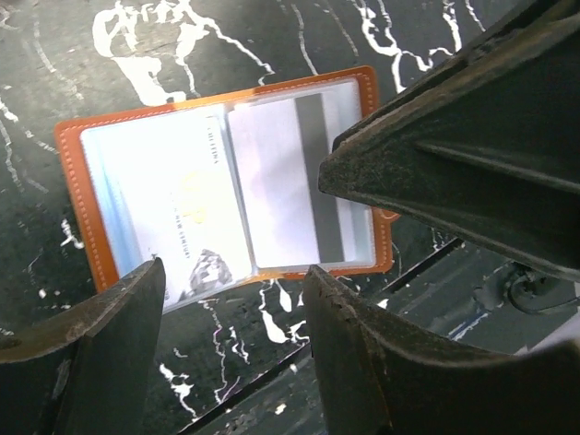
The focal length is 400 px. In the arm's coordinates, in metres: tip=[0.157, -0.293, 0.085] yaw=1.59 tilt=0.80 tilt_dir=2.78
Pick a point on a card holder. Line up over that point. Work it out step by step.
Card holder: at (191, 172)
Going straight down, the gripper lands at: (190, 243)
Error right in the image ~ 0.001 m
Error up in the image ~ 0.036 m
Image right, in the arm's axes = (cos(yaw), sin(yaw)) = (cos(1.59), sin(1.59)) = (-0.019, 1.000)
Image up, in the arm's axes = (-sin(yaw), cos(yaw)) = (-1.000, -0.019)
Move = error right * image right + error up * image up = 0.001 * (-0.019, 1.000) + 0.036 * (-1.000, -0.019) = (-0.036, 0.000) m
Goal = tip + move = (0.157, -0.293) + (-0.036, 0.000) = (0.121, -0.293) m
Distance to move = sqrt((-0.036)**2 + 0.000**2) = 0.036 m
Already lined up (within 0.02 m)? 0.036 >= 0.02, so no
